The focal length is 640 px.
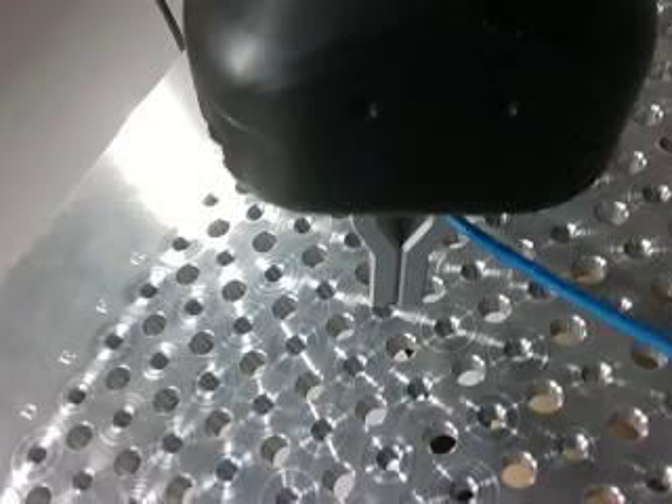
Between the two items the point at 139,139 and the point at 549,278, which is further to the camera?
the point at 139,139

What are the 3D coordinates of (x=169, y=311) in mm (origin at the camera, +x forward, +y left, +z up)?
(210, 55, -20)

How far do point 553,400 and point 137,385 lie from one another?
12.2cm

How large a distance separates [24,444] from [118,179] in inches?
4.12

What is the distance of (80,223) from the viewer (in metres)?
0.24

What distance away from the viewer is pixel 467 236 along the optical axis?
192 mm

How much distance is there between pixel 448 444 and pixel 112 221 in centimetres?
14.9

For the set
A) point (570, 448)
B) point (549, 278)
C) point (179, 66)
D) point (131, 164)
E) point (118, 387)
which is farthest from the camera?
point (179, 66)

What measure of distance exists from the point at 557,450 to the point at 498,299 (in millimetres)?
45

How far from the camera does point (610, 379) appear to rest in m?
0.16

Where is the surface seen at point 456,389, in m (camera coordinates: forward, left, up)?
(0.169, -0.032, -0.037)

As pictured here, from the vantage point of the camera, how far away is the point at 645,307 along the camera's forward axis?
0.547ft

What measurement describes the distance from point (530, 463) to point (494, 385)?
0.02 m

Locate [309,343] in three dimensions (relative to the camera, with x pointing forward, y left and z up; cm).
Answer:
(18.9, 0.8, -2.7)

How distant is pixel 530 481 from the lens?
5.96 inches

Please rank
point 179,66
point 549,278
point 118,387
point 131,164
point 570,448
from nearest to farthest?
point 570,448 < point 549,278 < point 118,387 < point 131,164 < point 179,66

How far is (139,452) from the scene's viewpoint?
185 millimetres

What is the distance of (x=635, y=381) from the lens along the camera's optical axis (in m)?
0.16

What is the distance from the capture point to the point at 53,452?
193 millimetres

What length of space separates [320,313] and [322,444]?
0.04 m

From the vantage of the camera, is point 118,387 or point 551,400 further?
point 118,387

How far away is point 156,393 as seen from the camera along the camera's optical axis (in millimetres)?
194

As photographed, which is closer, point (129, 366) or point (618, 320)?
point (618, 320)
